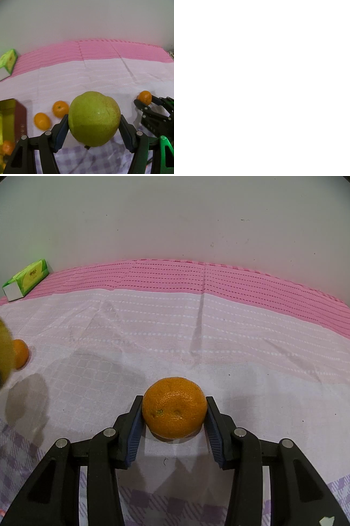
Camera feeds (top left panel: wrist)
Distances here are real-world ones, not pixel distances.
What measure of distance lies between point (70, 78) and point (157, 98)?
24.3 centimetres

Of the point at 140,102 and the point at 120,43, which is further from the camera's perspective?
the point at 120,43

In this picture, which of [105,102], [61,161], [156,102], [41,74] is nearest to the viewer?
[105,102]

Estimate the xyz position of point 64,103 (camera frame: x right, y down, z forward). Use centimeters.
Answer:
(-4.6, 3.4, 17.4)

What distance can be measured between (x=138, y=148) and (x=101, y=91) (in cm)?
17.8

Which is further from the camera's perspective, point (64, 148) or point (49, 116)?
point (49, 116)

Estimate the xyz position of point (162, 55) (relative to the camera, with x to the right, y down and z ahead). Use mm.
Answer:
(460, -209, 370)

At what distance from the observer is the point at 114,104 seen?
0.09 metres

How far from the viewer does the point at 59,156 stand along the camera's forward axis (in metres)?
0.13

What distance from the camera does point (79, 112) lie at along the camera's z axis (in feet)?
0.28

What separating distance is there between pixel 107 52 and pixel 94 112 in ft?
0.97

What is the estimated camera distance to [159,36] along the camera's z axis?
35.7 cm

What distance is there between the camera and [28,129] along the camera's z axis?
0.16m

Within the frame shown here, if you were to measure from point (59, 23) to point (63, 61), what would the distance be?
17.7 cm

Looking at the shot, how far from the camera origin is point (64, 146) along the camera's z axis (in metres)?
0.14

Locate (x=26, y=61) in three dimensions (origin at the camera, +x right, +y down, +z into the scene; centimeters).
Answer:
(-25.5, -11.2, 29.8)

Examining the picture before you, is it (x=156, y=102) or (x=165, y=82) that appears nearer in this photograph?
(x=156, y=102)

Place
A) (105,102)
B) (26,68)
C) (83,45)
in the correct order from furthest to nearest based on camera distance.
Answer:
(83,45), (26,68), (105,102)

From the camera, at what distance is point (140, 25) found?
31.8 centimetres

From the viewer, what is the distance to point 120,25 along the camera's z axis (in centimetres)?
32.1

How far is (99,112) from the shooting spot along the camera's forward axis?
0.267ft

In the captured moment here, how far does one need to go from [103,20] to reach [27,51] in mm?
371

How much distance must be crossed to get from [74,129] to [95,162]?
0.12m
